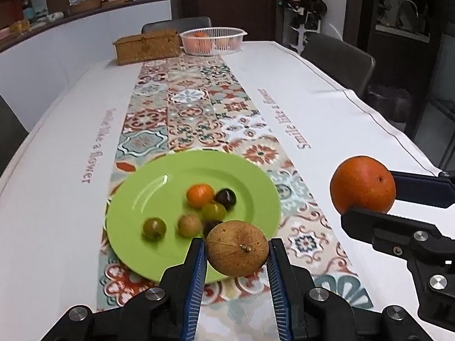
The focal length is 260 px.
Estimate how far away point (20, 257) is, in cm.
26.4
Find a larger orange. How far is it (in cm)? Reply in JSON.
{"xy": [362, 183], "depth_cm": 13.1}
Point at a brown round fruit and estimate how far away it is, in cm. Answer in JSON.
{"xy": [238, 250], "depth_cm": 10.8}
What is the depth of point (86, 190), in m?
0.368
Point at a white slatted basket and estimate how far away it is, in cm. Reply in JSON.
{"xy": [207, 41], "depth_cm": 87.1}
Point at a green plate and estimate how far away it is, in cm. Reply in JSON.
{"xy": [153, 190], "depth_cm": 35.4}
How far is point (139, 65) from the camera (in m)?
0.871
